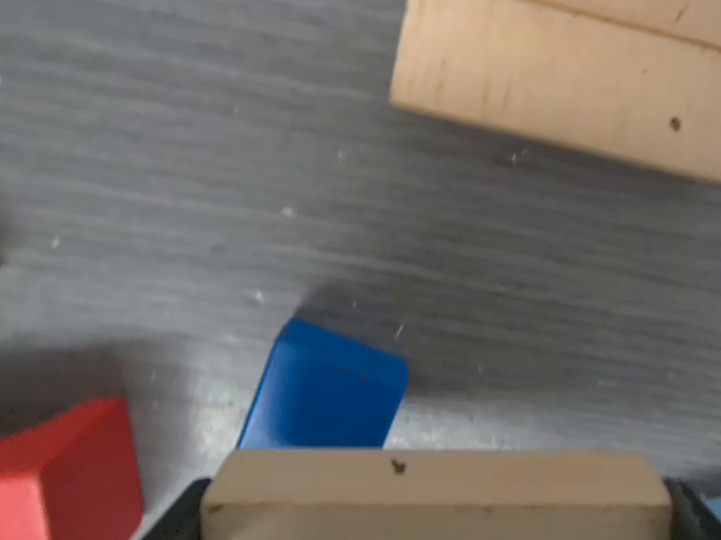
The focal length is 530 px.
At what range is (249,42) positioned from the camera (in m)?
0.12

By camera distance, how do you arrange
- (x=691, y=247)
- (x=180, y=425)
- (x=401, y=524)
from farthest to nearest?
(x=180, y=425)
(x=691, y=247)
(x=401, y=524)

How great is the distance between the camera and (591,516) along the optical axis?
0.08 m

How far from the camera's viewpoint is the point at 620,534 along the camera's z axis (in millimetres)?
77

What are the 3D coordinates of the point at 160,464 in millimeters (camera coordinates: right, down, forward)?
(-45, 42, 145)

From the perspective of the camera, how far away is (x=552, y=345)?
122mm

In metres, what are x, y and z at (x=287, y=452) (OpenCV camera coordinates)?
(-0.010, 0.027, 0.093)

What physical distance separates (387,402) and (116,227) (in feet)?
0.23

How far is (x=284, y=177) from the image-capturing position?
4.89 inches

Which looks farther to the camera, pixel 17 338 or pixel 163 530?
pixel 17 338

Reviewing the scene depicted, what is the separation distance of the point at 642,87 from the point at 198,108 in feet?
0.31

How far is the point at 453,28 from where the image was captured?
97mm

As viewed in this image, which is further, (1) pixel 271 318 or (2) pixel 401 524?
(1) pixel 271 318

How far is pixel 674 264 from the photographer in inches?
4.45

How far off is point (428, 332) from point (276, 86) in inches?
2.45

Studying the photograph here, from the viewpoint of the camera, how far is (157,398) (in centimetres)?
14.1

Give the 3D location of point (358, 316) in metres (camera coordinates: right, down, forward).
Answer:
(0.001, 0.010, 0.128)

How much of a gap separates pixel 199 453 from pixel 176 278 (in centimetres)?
4.0

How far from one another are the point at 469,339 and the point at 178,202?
0.07m

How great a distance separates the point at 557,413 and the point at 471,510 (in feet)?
0.18

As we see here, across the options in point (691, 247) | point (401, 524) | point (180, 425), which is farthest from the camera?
point (180, 425)

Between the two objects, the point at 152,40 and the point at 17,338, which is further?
the point at 17,338

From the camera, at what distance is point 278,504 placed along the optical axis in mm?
84
